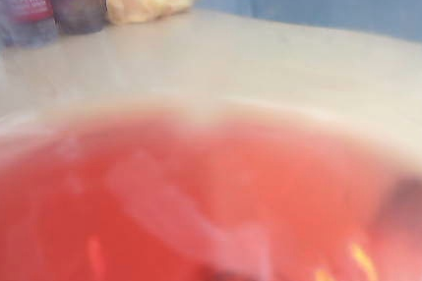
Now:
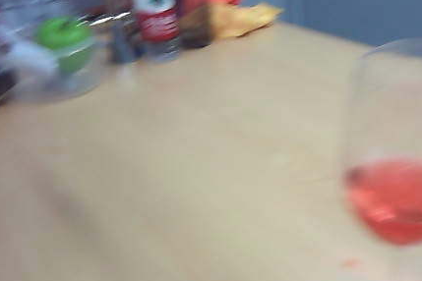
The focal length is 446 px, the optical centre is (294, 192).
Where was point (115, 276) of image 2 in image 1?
out of view
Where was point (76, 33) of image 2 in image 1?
out of view
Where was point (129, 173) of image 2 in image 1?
out of view
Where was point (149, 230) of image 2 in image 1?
out of view
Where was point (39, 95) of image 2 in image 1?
out of view
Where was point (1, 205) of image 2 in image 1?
out of view
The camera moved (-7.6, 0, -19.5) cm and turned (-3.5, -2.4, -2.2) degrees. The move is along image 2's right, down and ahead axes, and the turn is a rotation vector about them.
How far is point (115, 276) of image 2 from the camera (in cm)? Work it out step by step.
Match in image 1: out of view, so can't triangulate
Depth ≈ 38.7 cm
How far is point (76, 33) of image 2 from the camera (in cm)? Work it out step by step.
Match in image 1: out of view, so can't triangulate
Depth ≈ 69.9 cm
